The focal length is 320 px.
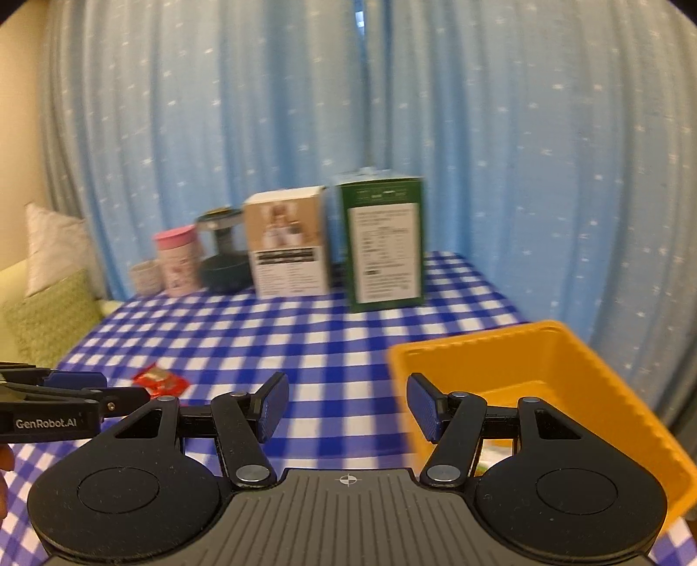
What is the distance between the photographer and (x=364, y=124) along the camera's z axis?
67.4 centimetres

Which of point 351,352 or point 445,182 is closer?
point 351,352

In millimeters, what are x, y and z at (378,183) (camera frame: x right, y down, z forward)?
(43, -163, 432)

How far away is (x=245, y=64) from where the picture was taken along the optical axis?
2.141 ft

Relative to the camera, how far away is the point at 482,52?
539 millimetres

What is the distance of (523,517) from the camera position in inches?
1.56

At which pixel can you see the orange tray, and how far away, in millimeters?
(610,383), 224 millimeters

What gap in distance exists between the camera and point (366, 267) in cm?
48.5

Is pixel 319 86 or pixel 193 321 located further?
pixel 319 86

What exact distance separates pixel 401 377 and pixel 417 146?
22.24 inches

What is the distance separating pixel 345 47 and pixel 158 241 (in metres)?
0.589

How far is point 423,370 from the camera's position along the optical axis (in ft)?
1.049

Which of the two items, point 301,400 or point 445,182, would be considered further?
point 445,182

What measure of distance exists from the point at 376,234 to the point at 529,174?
474 mm

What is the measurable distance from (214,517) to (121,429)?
0.039 m

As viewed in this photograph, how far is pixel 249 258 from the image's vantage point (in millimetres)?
635

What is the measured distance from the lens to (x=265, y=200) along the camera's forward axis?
528 millimetres

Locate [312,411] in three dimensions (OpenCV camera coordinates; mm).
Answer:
(-37, 118, 335)
